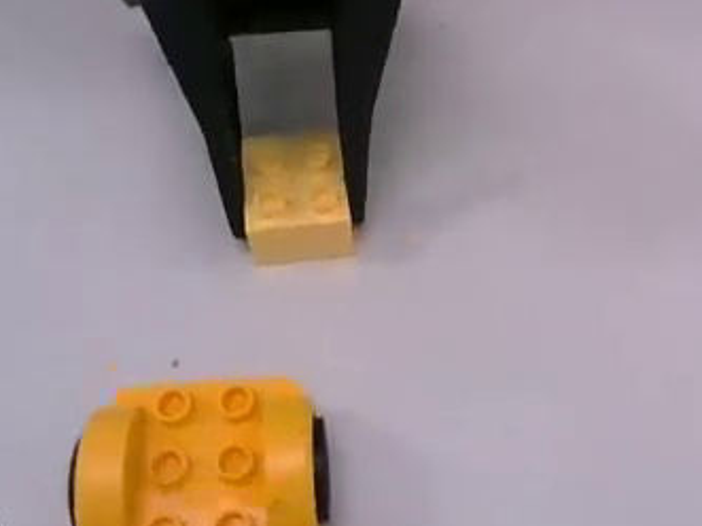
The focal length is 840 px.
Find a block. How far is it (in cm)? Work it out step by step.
Position in the image: (295, 181)
Edges: (291, 138), (302, 259)
Size in pixels = sqrt((302 - 291)**2 + (259 - 138)**2) = 121 px
Actual size ~ 3.9 cm
Distance from the camera = focal length * actual size / size in pixels = 840 * 3.9 / 121 = 27.1 cm
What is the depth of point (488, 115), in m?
0.304
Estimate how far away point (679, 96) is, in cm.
31.2
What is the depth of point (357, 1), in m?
0.235
